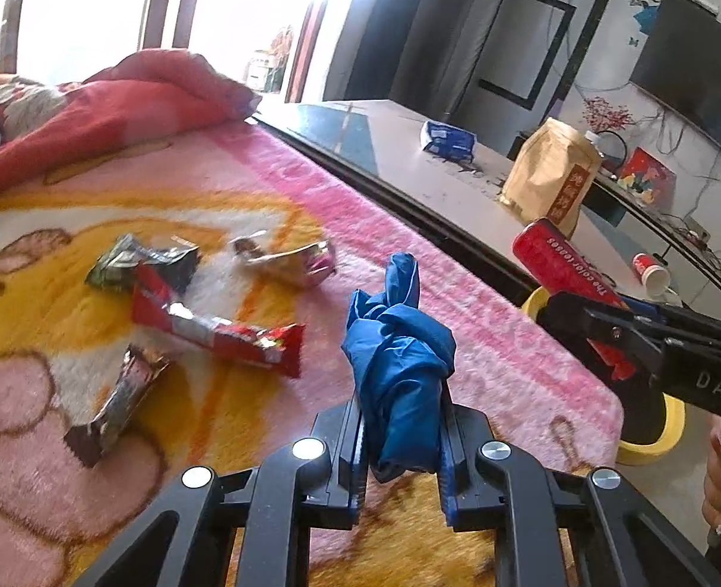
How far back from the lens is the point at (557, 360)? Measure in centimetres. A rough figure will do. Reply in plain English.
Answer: The z-distance from the camera to the point at (557, 360) is 26 centimetres.
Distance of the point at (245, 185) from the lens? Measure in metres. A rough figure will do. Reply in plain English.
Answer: The z-distance from the camera to the point at (245, 185) is 0.33 metres.
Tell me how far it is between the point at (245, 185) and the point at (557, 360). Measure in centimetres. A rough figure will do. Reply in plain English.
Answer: A straight line from the point at (245, 185) to the point at (557, 360) would be 32 centimetres long.
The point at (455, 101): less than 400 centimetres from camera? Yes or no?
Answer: yes
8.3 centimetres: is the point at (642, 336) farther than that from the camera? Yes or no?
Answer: yes
